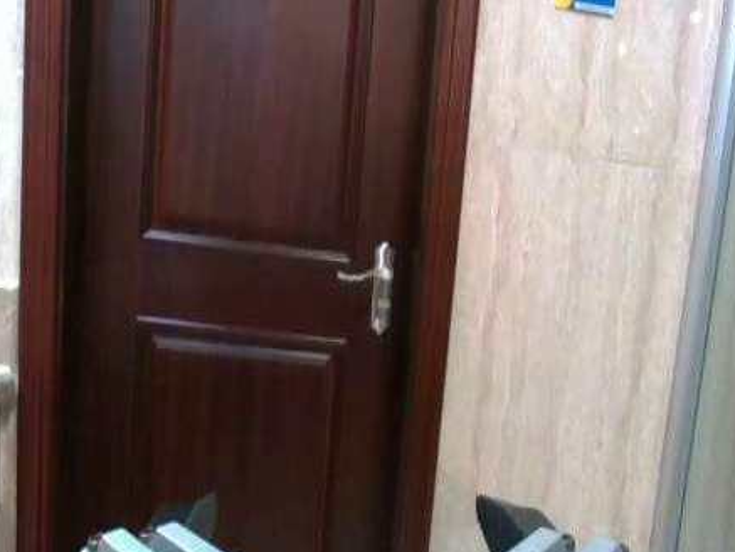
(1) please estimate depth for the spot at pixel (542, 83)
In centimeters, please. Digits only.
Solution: 111.5
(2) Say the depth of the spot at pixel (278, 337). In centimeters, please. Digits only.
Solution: 113.8
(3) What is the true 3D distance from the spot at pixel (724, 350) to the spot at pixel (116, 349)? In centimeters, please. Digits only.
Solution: 123.1
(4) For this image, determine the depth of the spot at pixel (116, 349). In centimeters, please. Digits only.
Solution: 108.6
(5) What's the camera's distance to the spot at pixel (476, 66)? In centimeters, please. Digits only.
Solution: 109.4
